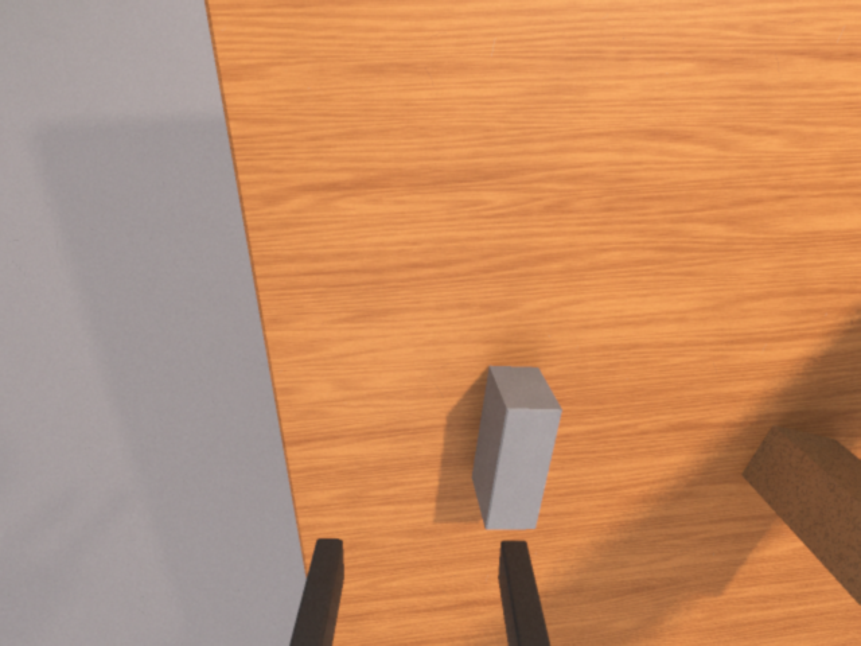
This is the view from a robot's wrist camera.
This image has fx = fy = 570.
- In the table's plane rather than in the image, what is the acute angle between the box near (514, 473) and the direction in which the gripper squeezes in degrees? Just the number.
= 85
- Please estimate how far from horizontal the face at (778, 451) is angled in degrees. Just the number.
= 90
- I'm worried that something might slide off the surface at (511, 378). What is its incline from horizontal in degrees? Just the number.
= 90
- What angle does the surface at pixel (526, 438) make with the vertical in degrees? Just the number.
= 90
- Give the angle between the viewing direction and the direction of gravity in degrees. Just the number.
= 26
